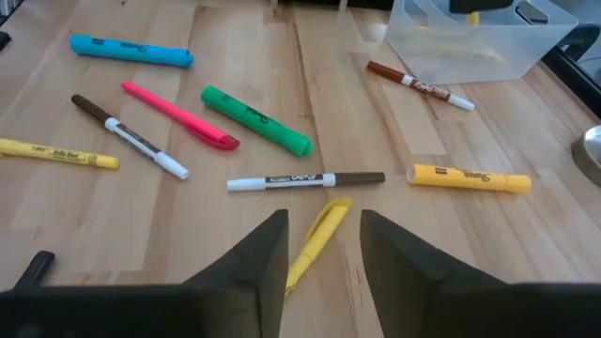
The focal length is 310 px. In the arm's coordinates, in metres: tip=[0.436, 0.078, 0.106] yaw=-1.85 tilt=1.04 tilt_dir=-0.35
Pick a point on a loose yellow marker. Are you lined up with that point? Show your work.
Loose yellow marker: at (317, 238)
Where the gripper would land if lowered vertically: (290, 309)
Offset right in the picture ≈ 0.018 m
Offset up in the picture ≈ 0.048 m
Picture right, in the arm's axes = (cos(yaw), sin(yaw)) = (cos(-1.85), sin(-1.85)) = (-0.276, -0.961)
Picture up, in the arm's axes = (-sin(yaw), cos(yaw)) = (0.961, -0.276)
Move = offset right × picture right + offset up × picture up = 0.018 × (-0.276, -0.961) + 0.048 × (0.961, -0.276) = (0.041, -0.031) m
Target = tip + move = (0.436, 0.078) + (0.041, -0.031) = (0.477, 0.047) m
Length of the move = √(0.041² + (-0.031)²) = 0.051 m
Lined up (within 0.02 m)? 0.051 ≥ 0.02, so no
